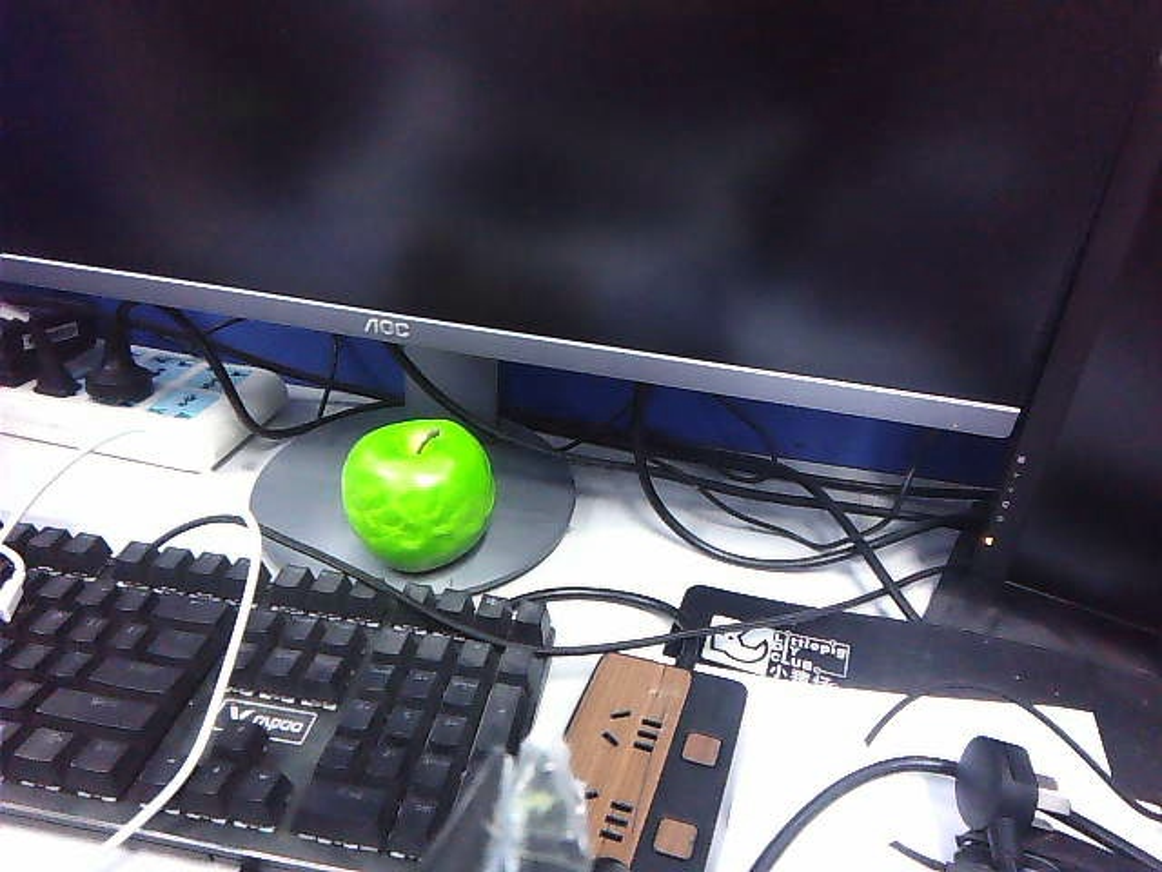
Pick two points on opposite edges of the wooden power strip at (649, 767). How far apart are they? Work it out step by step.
Real size: about 6.4 cm
Endpoints: (571, 750), (727, 784)
Size in pixels = sqrt((727 - 571)^2 + (784 - 750)^2) = 160 px
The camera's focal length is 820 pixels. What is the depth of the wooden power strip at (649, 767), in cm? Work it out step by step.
Distance = focal length * real size / size in pixels = 820 * 6.4 / 160 = 32.8 cm
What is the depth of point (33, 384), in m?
0.55
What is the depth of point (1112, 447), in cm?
38.6
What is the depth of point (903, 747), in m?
0.38
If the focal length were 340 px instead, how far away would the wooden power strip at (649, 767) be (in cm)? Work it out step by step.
Distance = focal length * real size / size in pixels = 340 * 6.4 / 160 = 13.6 cm
